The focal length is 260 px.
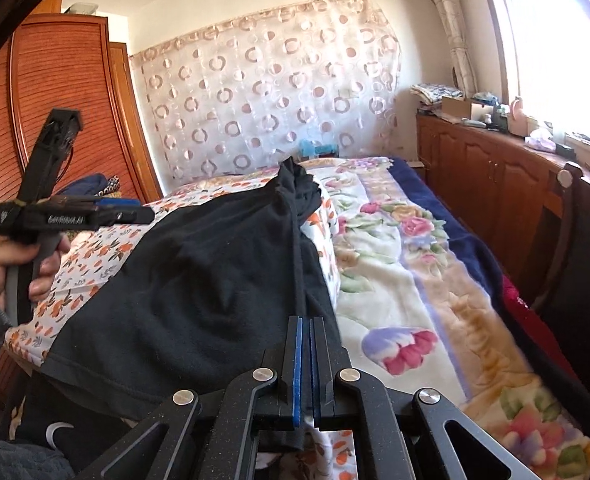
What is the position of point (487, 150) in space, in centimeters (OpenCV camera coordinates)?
(96.3, -47.5, 99.4)

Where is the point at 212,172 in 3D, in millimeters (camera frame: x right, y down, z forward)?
(-765, -626, 2270)

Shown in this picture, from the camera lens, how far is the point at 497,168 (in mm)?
941

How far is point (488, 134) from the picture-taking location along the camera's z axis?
3.139 feet

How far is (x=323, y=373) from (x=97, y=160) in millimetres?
1513

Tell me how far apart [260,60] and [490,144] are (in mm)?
1735

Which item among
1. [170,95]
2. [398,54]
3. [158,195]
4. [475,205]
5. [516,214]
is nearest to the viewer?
[516,214]

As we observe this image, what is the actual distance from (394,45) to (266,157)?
1.47 meters

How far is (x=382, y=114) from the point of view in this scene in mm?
1837

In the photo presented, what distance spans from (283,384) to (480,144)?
1.49 metres

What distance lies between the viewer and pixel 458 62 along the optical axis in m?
1.25

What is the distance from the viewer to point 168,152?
2.16 m

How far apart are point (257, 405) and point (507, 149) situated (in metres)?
1.32

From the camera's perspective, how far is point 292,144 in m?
2.11

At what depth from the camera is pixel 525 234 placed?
78.2 cm

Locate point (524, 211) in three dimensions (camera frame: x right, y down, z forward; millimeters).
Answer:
(965, -147, 776)

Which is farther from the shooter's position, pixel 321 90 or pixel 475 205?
pixel 321 90

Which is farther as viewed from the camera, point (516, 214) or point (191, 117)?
point (191, 117)

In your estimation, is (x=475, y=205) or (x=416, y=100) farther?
(x=416, y=100)

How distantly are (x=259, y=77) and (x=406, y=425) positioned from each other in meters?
2.24

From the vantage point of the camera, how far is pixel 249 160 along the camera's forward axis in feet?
7.20

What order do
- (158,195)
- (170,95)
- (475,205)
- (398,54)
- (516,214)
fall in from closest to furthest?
(516,214)
(475,205)
(398,54)
(170,95)
(158,195)

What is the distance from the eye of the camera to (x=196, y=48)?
1640 mm
